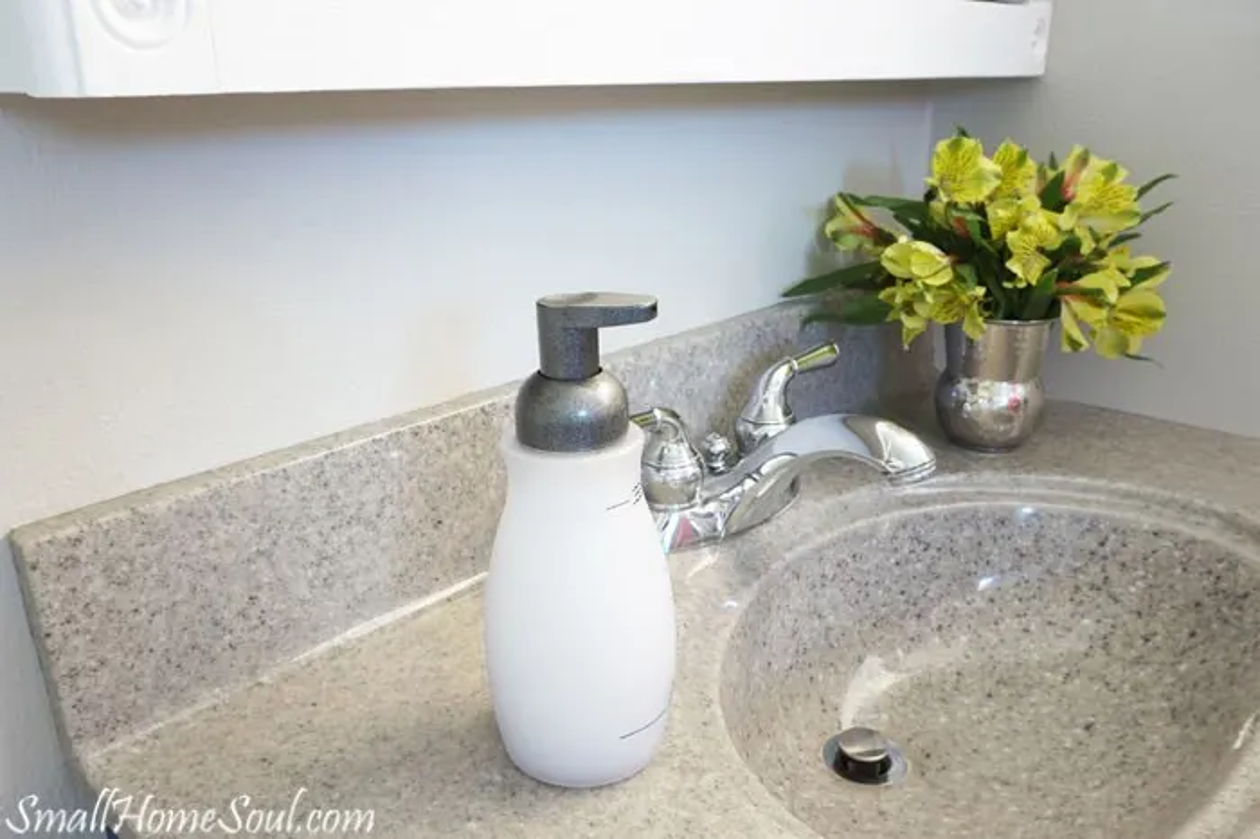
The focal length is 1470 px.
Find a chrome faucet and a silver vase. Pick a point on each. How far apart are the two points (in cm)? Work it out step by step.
Chrome faucet: pixel (760, 460), depth ≈ 77.0 cm
Silver vase: pixel (992, 384), depth ≈ 85.8 cm
Gap across the image ≈ 14.9 cm
Depth gap = 85.8 - 77.0 = 8.8 cm
Straight-line distance = sqrt(gap across the image^2 + depth gap^2) = sqrt(14.9^2 + 8.8^2) = 17.3 cm
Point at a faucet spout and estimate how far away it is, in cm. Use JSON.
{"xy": [809, 449], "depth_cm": 76.3}
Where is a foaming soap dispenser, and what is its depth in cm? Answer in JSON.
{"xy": [576, 564], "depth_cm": 56.5}
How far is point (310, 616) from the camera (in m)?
0.674
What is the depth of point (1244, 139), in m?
0.854
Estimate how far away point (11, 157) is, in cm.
57.4
